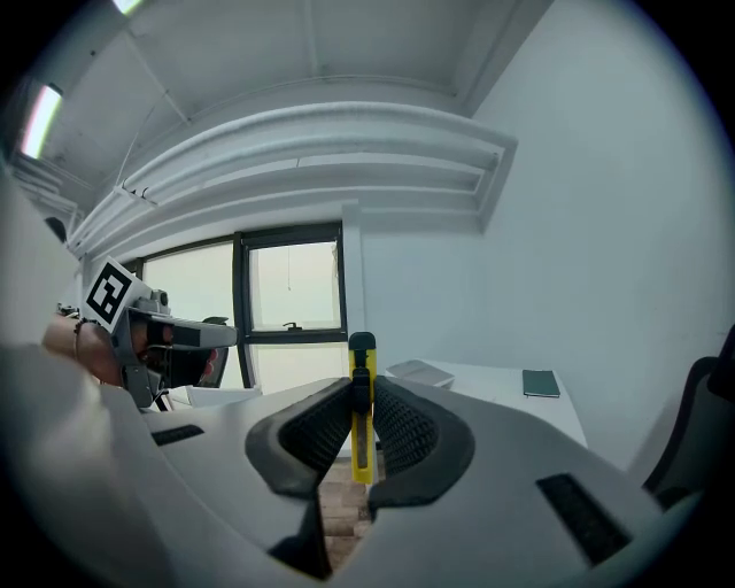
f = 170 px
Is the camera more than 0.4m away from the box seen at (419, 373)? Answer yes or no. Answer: Yes.
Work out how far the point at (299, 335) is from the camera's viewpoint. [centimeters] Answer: Roughly 128.6cm.
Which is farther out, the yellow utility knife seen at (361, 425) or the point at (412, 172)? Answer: The point at (412, 172).
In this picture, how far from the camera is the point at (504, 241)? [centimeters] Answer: Roughly 92.7cm.
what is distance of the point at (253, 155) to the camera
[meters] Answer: Roughly 0.723m.
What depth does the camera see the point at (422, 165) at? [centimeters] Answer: Roughly 100.2cm.
